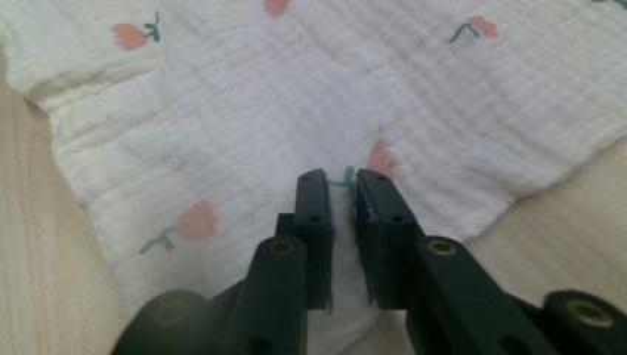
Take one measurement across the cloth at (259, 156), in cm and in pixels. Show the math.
Real size: about 18.7 cm
Edges: (53, 156), (590, 156)
Apparent size = 590 - 53 = 537 px
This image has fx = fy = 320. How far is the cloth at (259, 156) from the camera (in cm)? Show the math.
Depth = focal length * real size / apparent size = 320 * 18.7 / 537 = 11.1 cm
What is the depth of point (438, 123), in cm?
10.5
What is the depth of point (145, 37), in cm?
13.9
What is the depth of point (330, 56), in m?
0.128
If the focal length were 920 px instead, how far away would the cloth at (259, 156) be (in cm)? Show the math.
Depth = focal length * real size / apparent size = 920 * 18.7 / 537 = 32.0 cm
